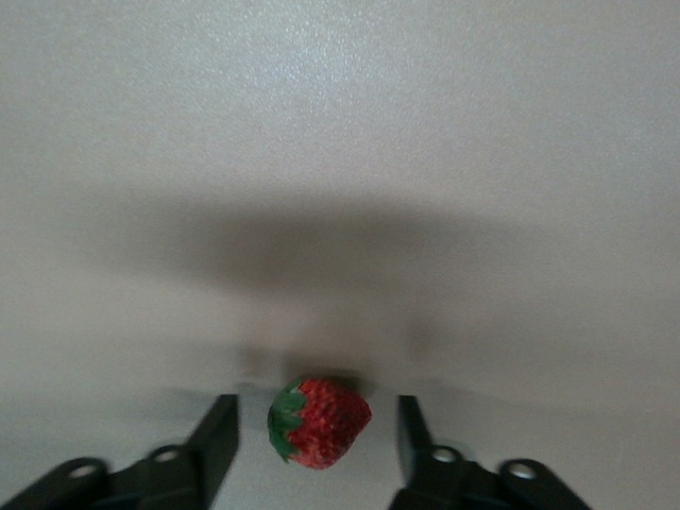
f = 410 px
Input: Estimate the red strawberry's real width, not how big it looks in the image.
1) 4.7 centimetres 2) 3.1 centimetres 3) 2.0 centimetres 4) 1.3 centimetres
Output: 2) 3.1 centimetres
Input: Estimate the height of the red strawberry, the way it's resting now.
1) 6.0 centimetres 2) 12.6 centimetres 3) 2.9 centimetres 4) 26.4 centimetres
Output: 3) 2.9 centimetres
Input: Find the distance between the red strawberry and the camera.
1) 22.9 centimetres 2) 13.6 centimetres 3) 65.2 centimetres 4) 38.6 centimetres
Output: 2) 13.6 centimetres
